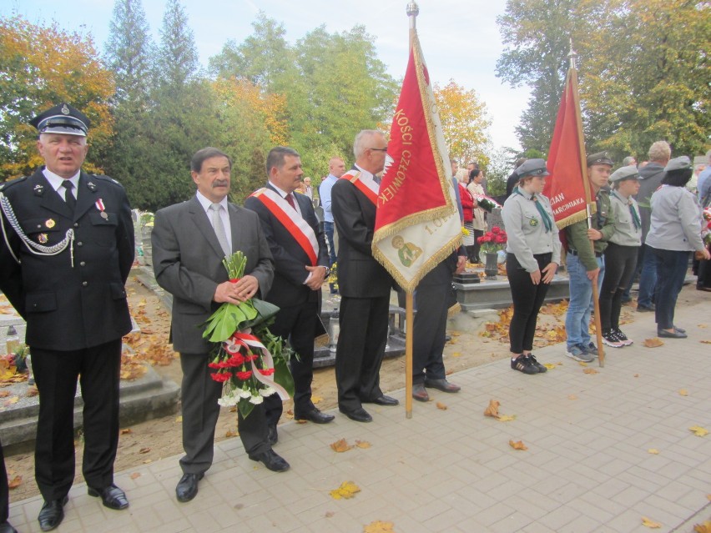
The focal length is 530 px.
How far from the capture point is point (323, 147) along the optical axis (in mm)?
43469

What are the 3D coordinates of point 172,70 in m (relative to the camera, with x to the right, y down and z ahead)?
(-9.79, -10.48, 28.34)

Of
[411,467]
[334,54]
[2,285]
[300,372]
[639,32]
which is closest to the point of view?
[2,285]

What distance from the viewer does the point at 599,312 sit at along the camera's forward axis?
20.0ft

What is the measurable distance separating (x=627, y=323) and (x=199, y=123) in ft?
68.6

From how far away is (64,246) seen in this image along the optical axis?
9.73ft

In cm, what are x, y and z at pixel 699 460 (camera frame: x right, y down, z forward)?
(239, 135, 368)

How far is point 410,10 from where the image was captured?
4.43 meters

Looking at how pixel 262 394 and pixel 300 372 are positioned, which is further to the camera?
pixel 300 372

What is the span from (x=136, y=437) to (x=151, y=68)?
29.5 meters

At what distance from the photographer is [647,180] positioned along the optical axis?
9227mm

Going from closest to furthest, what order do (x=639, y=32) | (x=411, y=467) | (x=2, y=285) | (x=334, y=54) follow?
(x=2, y=285)
(x=411, y=467)
(x=639, y=32)
(x=334, y=54)

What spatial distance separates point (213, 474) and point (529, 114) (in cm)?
4197

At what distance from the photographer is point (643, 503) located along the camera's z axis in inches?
124

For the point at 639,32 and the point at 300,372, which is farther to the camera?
the point at 639,32

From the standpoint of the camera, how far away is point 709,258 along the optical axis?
7.12 meters

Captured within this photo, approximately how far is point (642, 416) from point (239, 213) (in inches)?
144

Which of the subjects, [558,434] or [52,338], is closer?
[52,338]

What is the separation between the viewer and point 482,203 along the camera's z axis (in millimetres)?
10445

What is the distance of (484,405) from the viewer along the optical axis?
4.72 meters

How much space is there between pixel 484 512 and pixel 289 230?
2.35m

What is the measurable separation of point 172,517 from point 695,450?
3612mm

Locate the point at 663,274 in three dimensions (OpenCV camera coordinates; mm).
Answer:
(3980, 108, 6844)
